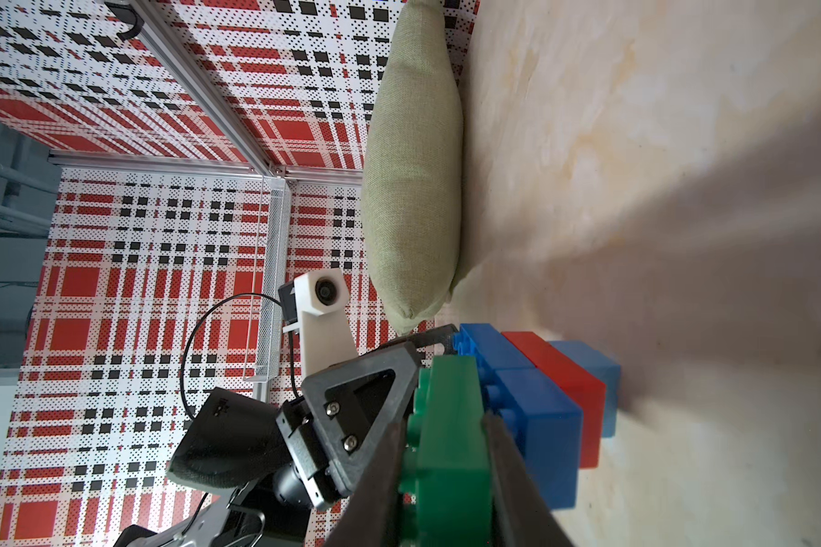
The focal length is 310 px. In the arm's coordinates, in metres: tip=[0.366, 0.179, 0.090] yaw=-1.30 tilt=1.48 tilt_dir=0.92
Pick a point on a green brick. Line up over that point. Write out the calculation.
Green brick: pixel (450, 463)
Where the gripper would land: (682, 444)
Error right in the picture ≈ 0.027 m (measured in the arm's xy plane; from this camera angle, the point appears left of the landing spot)
Error up in the picture ≈ -0.002 m
Picture right, in the arm's axes = (cos(yaw), sin(yaw)) = (cos(-1.30), sin(-1.30)) = (0.267, -0.964)
Picture up, in the arm's axes = (-sin(yaw), cos(yaw)) = (0.964, 0.267)
Move = error right × picture right + error up × picture up = 0.027 × (0.267, -0.964) + (-0.002) × (0.964, 0.267) = (0.005, -0.027) m
New position = tip + move = (0.366, 0.179) + (0.005, -0.027) = (0.371, 0.152) m
Length of the move = √(0.005² + (-0.027)²) = 0.027 m
Lined up before the move (within 0.02 m)? 0.027 ≥ 0.02, so no
